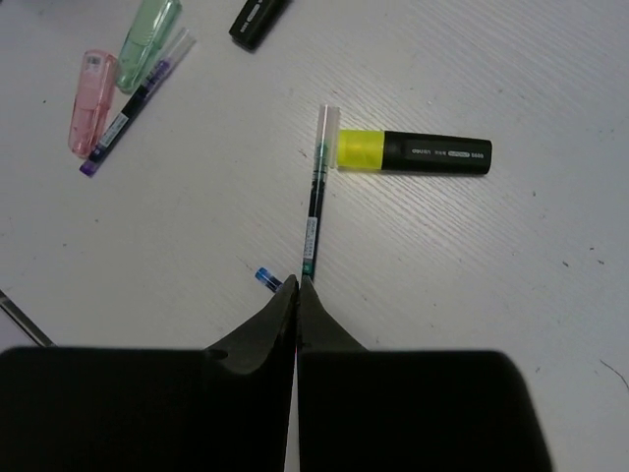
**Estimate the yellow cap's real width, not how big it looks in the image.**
It's about 3 centimeters across.

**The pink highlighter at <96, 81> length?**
I'd guess 9 centimeters.

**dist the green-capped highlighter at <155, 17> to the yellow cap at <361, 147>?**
20 centimeters

